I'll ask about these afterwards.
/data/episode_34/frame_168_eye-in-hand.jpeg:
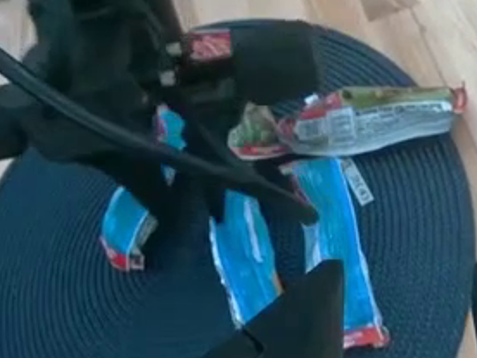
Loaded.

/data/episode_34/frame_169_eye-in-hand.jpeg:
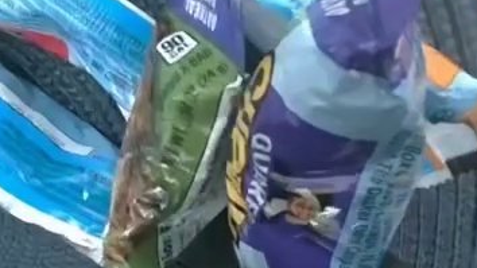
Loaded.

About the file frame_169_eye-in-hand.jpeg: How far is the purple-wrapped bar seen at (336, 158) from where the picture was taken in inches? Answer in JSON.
{"result_in": 2.5}
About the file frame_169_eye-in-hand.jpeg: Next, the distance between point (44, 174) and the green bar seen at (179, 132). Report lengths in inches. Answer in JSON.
{"result_in": 2.6}
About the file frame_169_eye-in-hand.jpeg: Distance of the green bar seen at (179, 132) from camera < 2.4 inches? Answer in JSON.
{"result": false}
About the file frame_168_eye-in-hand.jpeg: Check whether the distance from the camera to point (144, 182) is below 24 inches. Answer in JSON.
{"result": true}
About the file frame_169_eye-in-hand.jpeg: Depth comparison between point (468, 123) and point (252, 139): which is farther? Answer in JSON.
{"result": "point (468, 123)"}
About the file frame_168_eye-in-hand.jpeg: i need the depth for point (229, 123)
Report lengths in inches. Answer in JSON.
{"result_in": 11.6}
